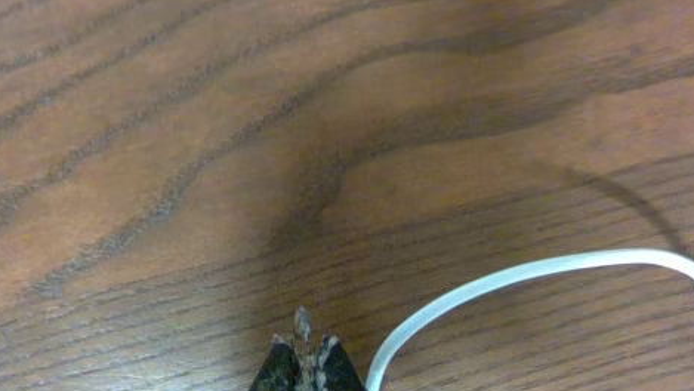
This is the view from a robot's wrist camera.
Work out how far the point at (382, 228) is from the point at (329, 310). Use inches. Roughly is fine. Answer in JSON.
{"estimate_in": 1}
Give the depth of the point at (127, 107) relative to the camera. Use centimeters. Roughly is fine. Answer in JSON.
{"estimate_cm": 12}
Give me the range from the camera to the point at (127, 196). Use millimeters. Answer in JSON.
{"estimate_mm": 120}
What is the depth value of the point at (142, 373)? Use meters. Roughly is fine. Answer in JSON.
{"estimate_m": 0.12}
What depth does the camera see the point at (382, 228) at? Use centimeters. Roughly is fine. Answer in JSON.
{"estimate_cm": 13}
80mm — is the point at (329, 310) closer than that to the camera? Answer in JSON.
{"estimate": false}
